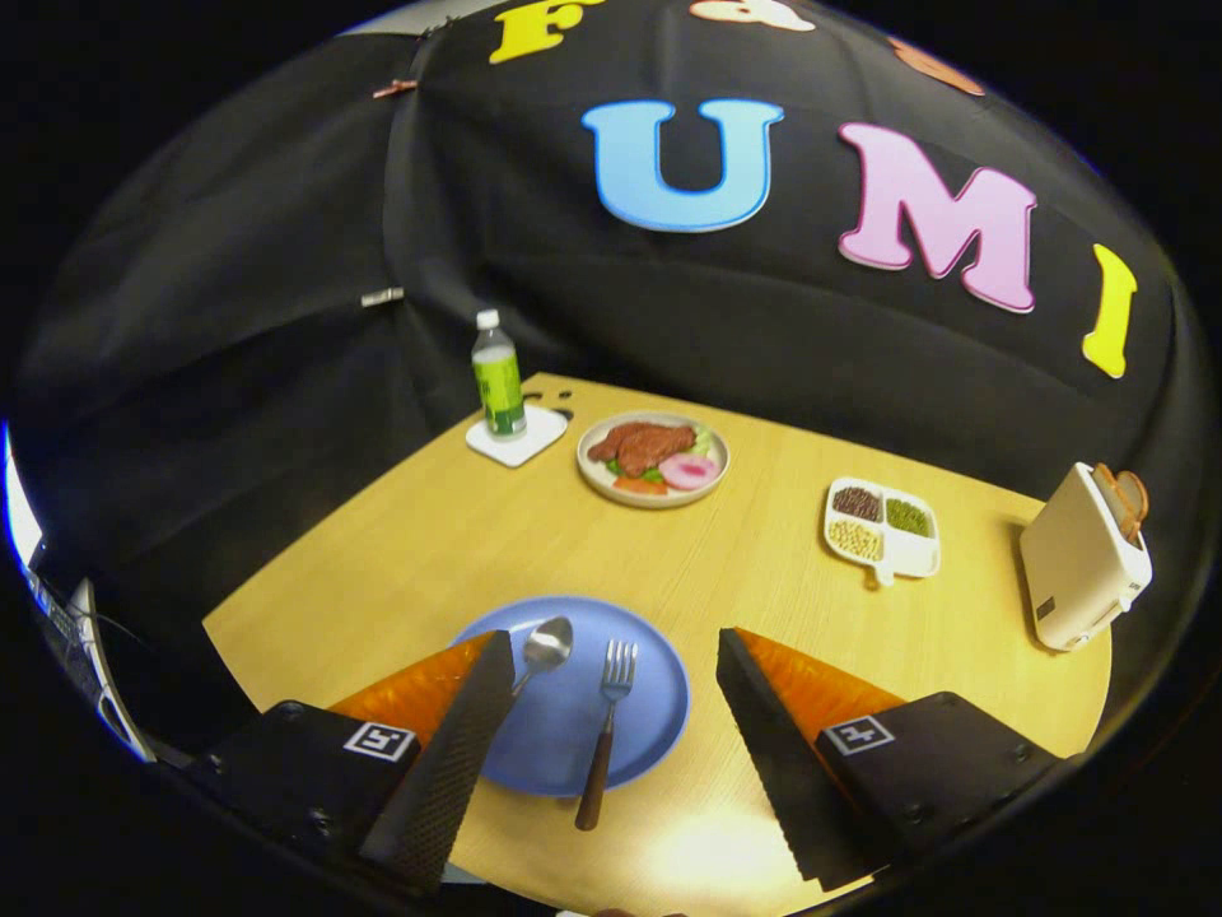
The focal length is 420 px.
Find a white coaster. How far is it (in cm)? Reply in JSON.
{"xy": [514, 450], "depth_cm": 58.2}
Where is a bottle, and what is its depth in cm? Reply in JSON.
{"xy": [491, 348], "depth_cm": 52.9}
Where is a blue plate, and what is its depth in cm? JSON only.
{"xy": [537, 762], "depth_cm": 22.6}
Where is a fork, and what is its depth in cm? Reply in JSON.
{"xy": [623, 651], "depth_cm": 31.4}
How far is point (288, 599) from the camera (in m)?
0.332
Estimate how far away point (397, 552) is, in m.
0.412
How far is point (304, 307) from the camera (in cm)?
62.3
